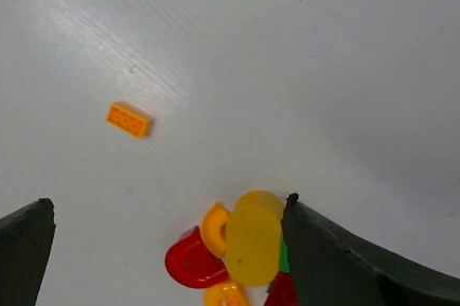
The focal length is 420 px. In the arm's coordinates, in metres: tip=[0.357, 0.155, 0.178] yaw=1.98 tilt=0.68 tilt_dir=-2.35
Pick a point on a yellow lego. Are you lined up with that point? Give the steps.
Yellow lego: at (126, 118)
Spot straight below the gripper: (242, 128)
Offset right in the image ≈ -0.089 m
Offset up in the image ≈ 0.006 m
Image right, in the arm's axes = (cos(yaw), sin(yaw)) = (cos(1.98), sin(1.98)) = (-0.398, 0.917)
Image up, in the arm's axes = (-sin(yaw), cos(yaw)) = (-0.917, -0.398)
Move = offset right · image right + offset up · image up = -0.089 · (-0.398, 0.917) + 0.006 · (-0.917, -0.398) = (0.030, -0.084) m
Target = tip + move = (0.357, 0.155) + (0.030, -0.084) = (0.387, 0.071) m
Length of the move = √(0.030² + (-0.084)²) = 0.089 m
Lined up (within 0.02 m)? 0.089 ≥ 0.02, so no
